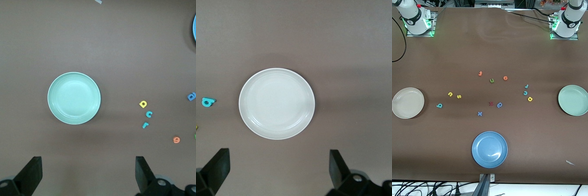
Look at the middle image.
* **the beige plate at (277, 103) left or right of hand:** left
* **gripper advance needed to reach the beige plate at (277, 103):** 303 mm
